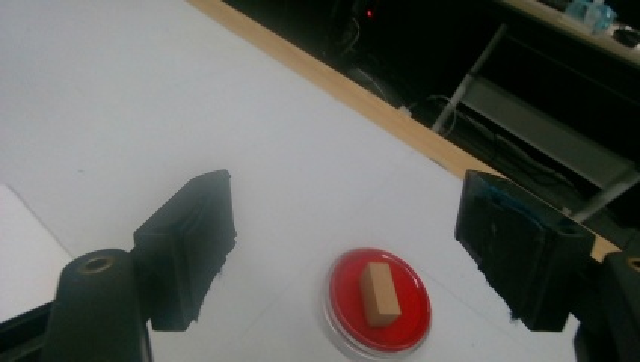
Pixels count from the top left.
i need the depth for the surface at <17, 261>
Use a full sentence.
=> The surface at <17, 261> sits 19.8 cm from the camera.
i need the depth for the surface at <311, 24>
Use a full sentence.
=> The surface at <311, 24> sits 152.7 cm from the camera.
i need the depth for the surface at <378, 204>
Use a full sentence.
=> The surface at <378, 204> sits 31.6 cm from the camera.
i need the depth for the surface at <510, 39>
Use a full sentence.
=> The surface at <510, 39> sits 130.7 cm from the camera.
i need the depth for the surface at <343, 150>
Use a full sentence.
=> The surface at <343, 150> sits 35.9 cm from the camera.
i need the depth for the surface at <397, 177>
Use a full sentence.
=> The surface at <397, 177> sits 35.2 cm from the camera.
